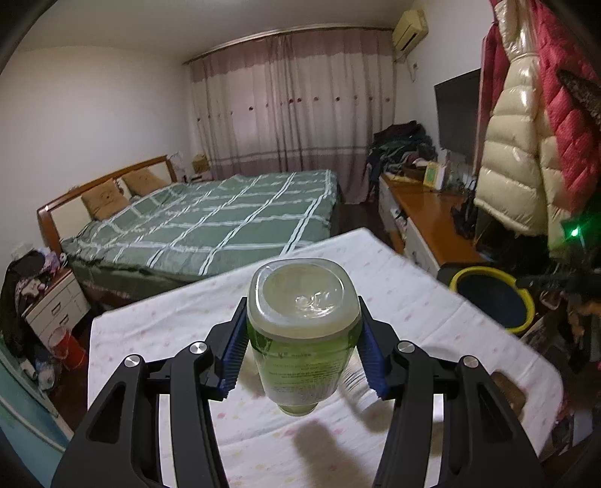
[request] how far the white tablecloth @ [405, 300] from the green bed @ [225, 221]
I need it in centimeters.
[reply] My estimate is 113 centimeters.
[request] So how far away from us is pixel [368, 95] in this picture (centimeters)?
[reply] Its depth is about 239 centimeters.
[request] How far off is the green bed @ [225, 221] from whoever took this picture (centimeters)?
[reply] It's roughly 128 centimeters from the lens.
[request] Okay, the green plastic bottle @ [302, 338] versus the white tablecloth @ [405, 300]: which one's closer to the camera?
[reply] It's the green plastic bottle.
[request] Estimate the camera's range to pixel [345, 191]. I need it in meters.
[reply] Approximately 2.97 meters.
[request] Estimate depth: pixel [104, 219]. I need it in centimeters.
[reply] Its depth is about 148 centimeters.
